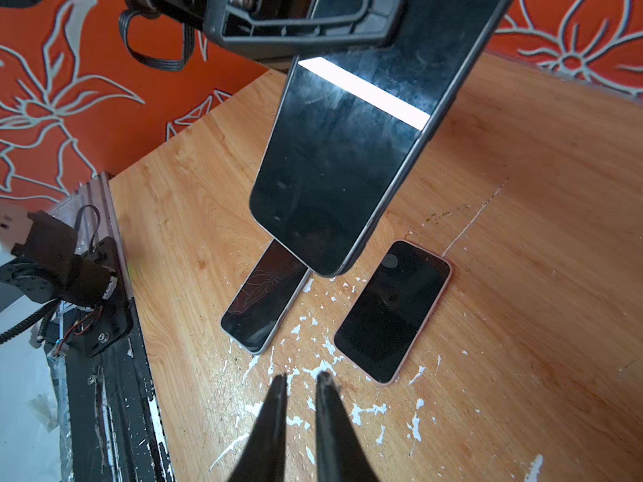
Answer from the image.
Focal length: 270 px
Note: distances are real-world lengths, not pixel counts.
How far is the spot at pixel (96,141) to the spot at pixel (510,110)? approximately 78.0 cm
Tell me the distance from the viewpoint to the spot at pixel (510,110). approximately 42.0 cm
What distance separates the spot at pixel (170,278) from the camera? approximately 40.7 cm
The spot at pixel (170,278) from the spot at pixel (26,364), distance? approximately 25.0 cm
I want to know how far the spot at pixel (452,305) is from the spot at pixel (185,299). approximately 35.1 cm
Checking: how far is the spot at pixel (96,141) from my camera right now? approximately 54.8 cm
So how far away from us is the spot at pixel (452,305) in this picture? approximately 31.2 cm
